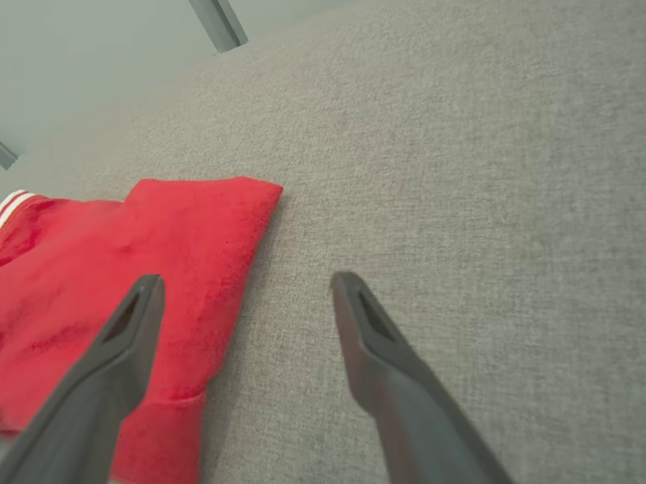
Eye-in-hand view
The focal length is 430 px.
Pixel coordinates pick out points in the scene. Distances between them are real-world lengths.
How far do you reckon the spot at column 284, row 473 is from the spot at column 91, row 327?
9.9 cm

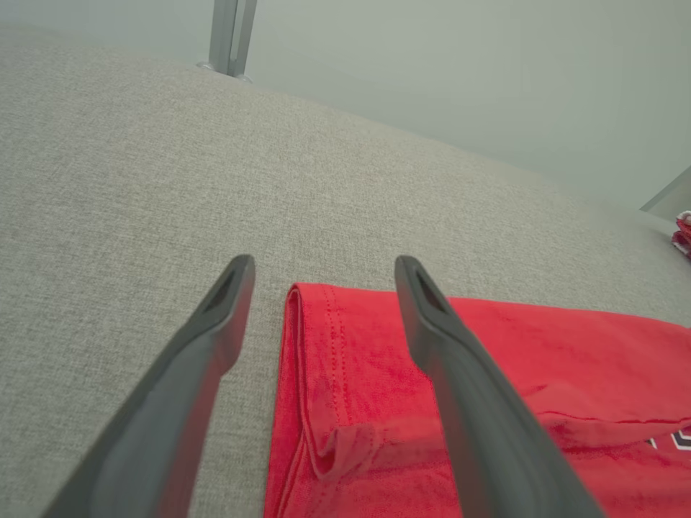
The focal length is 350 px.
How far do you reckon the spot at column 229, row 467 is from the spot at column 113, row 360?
6.1 cm

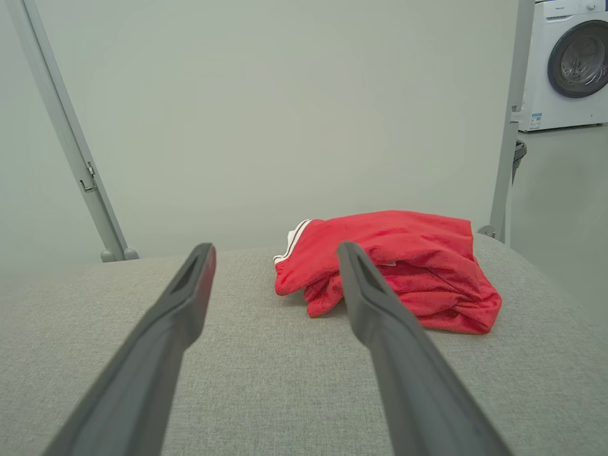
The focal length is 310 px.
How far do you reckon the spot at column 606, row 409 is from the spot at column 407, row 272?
16.9 cm

